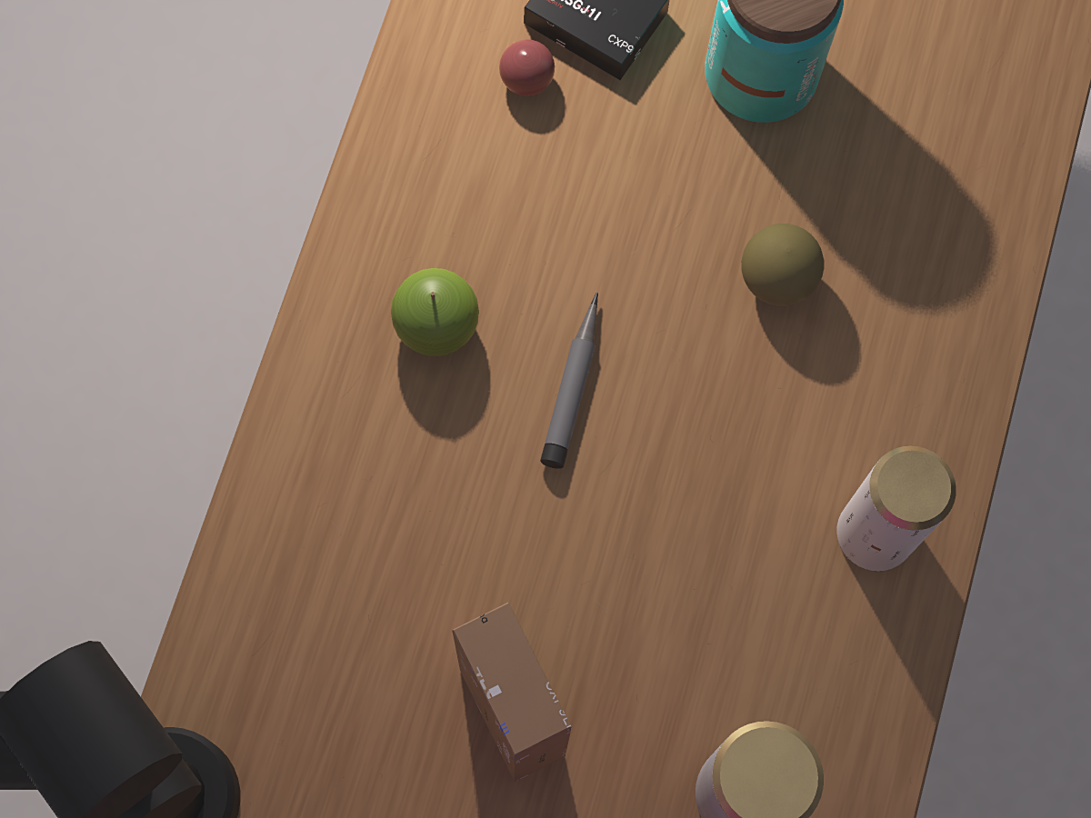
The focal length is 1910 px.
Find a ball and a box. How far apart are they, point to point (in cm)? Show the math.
Ball: pixel (782, 264), depth ≈ 128.8 cm
Box: pixel (512, 692), depth ≈ 110.0 cm
Difference across the image ≈ 31.6 cm
Depth difference = 128.8 - 110.0 = 18.8 cm
Distance = sqrt(difference across the image^2 + depth difference^2) = sqrt(31.6^2 + 18.8^2) = 36.8 cm
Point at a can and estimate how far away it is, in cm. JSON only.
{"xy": [761, 775], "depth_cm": 112.6}
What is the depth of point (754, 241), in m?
1.30
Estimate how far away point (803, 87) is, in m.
1.33
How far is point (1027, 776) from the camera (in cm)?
194.1
